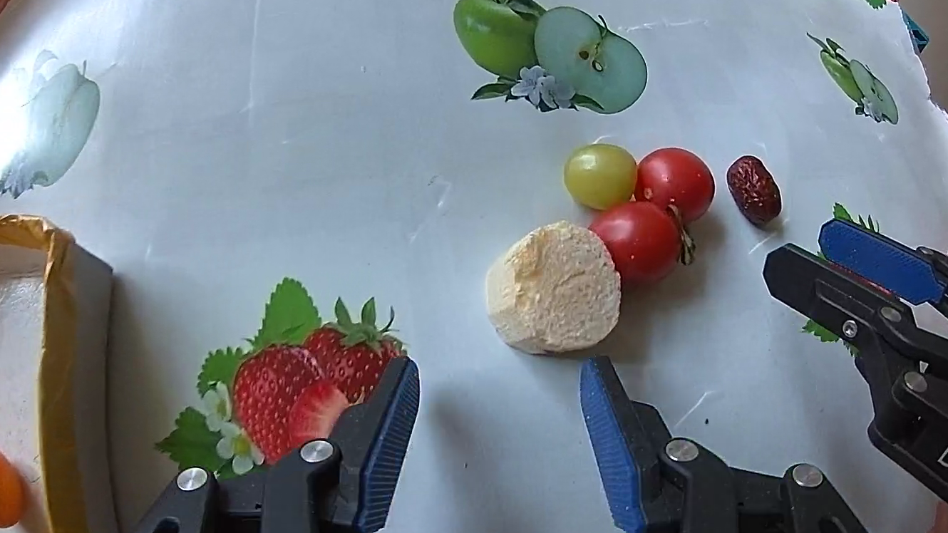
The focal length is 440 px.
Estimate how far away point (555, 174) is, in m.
0.161
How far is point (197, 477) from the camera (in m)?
0.063
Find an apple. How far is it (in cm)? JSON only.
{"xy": [605, 68], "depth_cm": 18.1}
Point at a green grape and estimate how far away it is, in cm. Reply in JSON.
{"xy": [597, 171], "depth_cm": 14.6}
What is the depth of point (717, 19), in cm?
21.0
